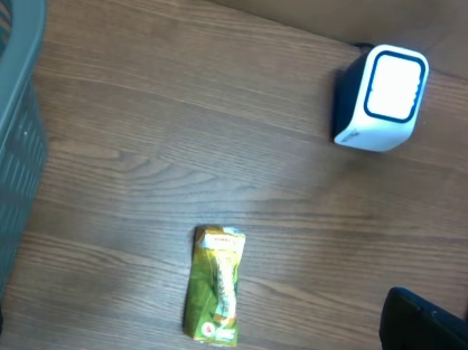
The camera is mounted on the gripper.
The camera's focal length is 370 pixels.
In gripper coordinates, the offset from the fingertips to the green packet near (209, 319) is 2.8 cm right, 25.4 cm down and 23.1 cm forward.
